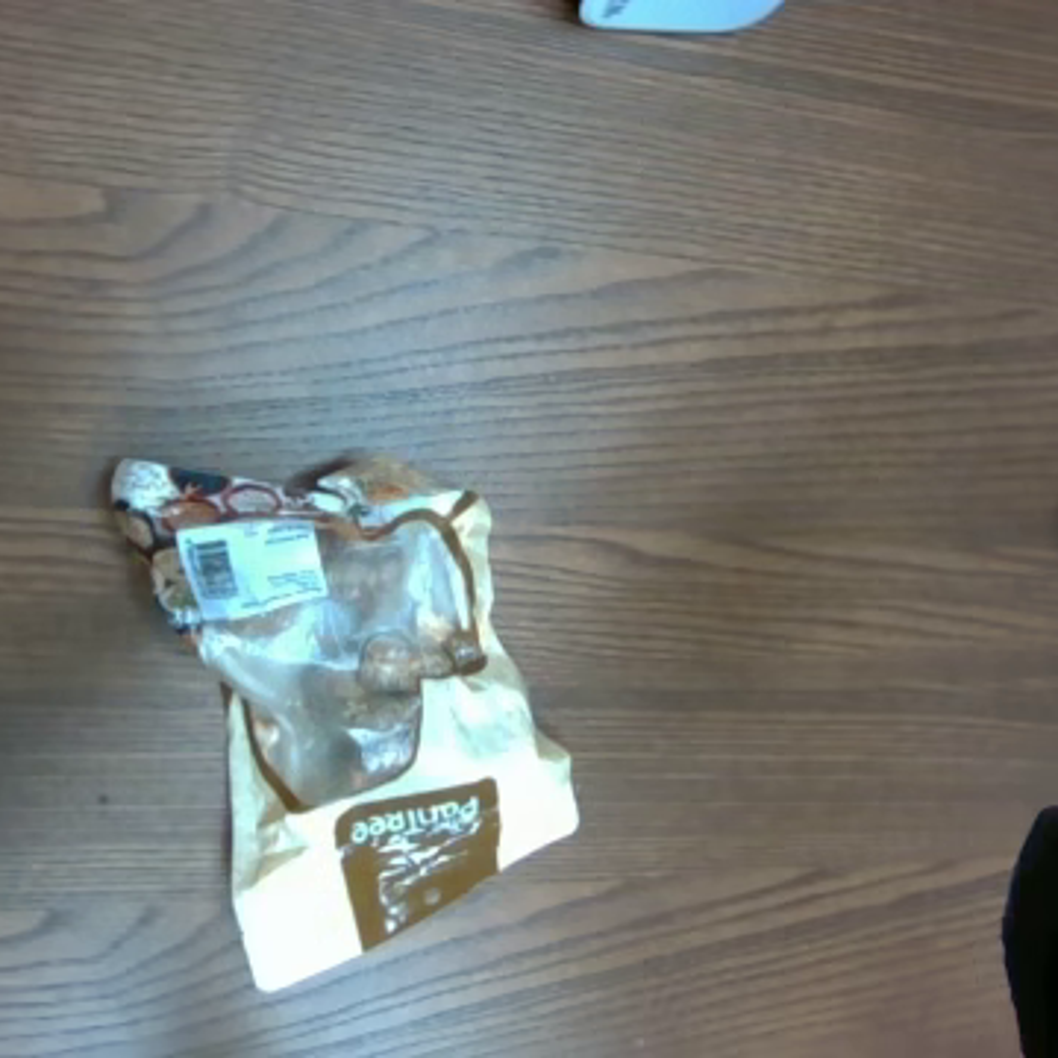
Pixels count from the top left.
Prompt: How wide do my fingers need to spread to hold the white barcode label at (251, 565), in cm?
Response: About 5 cm, judging by the image.

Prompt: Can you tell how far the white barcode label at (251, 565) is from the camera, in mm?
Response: Roughly 349 mm.

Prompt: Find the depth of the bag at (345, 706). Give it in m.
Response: Estimated at 0.38 m.

